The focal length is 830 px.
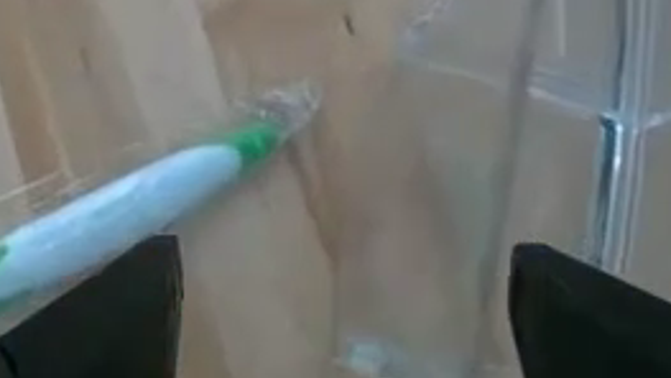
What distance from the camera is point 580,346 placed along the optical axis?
9.0 centimetres

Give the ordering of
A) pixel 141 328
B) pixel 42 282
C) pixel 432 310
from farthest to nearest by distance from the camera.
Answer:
pixel 432 310
pixel 42 282
pixel 141 328

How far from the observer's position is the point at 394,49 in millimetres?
192

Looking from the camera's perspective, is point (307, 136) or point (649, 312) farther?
point (307, 136)

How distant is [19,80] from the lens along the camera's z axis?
0.560 feet

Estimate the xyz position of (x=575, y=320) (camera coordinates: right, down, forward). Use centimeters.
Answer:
(2.5, 1.4, 9.1)

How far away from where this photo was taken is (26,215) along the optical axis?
16.8 centimetres

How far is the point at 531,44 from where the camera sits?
20.1 centimetres

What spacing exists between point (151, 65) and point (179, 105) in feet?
0.036

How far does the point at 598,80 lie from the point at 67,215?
12.8 centimetres

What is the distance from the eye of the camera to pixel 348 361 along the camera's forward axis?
184mm

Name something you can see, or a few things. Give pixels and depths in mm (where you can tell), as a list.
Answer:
- wrapped green-and-white toothbrush [24,256]: 164 mm
- clear acrylic holder [662,47]

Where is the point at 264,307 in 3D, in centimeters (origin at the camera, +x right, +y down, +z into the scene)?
(-1.6, 2.5, 18.0)

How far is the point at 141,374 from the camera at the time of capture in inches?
3.37

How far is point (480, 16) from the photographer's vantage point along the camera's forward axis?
19.8cm

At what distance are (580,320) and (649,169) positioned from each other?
0.419ft

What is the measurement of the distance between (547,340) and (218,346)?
0.307 ft

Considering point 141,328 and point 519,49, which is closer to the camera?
point 141,328
